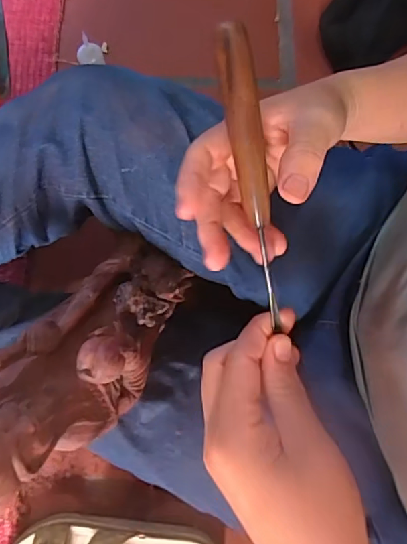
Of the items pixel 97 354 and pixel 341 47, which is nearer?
pixel 97 354

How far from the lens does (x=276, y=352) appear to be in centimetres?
27.6

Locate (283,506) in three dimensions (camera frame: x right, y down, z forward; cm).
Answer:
(3.3, 9.9, 24.5)

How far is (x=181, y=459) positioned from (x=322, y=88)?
0.296 m

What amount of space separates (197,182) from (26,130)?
0.189 metres

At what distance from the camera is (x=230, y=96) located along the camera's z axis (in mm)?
235

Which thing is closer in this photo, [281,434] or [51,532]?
[281,434]

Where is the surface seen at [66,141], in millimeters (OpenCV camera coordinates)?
(-110, -105, 353)

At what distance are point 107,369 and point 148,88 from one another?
0.724 feet

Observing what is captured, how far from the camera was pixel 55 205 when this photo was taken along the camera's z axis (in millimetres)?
402

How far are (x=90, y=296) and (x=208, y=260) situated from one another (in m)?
0.121

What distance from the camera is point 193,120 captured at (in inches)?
14.86

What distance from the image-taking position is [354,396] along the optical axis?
1.254 ft

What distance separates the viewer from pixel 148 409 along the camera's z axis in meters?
0.404

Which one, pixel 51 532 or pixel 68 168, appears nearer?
pixel 68 168

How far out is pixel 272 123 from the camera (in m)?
0.273

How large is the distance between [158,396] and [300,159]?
0.237 meters

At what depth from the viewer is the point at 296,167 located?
25.0 cm

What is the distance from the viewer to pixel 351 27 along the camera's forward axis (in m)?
0.626

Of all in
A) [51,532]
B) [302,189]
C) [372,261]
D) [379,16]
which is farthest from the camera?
[379,16]

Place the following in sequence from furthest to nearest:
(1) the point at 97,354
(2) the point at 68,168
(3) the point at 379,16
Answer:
1. (3) the point at 379,16
2. (2) the point at 68,168
3. (1) the point at 97,354

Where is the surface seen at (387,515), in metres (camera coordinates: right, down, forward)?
(0.118, 0.151, 0.371)

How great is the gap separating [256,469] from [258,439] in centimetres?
1.2
